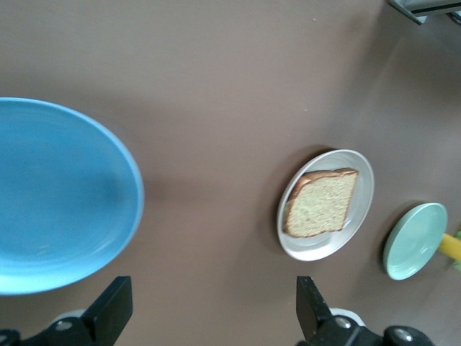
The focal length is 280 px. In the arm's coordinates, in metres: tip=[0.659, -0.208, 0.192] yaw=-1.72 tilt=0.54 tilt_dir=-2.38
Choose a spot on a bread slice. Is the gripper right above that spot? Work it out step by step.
Bread slice: pixel (318, 205)
Spot straight below the gripper: (151, 169)
Offset right in the picture: about 0.241 m
Offset up in the picture: about -0.098 m
Picture right, in the arm's axes = (cos(yaw), sin(yaw)) = (cos(-1.72), sin(-1.72)) = (-0.149, -0.989)
Picture up, in the arm's axes = (-sin(yaw), cos(yaw)) = (0.989, -0.149)
Move = offset right * picture right + offset up * picture up = 0.241 * (-0.149, -0.989) + (-0.098) * (0.989, -0.149) = (-0.133, -0.224) m
Goal = tip + move = (0.659, -0.208) + (-0.133, -0.224) = (0.526, -0.432) m
Length of the move = sqrt((-0.133)^2 + (-0.224)^2) = 0.261 m
Lined up (within 0.02 m)? 0.261 >= 0.02, so no
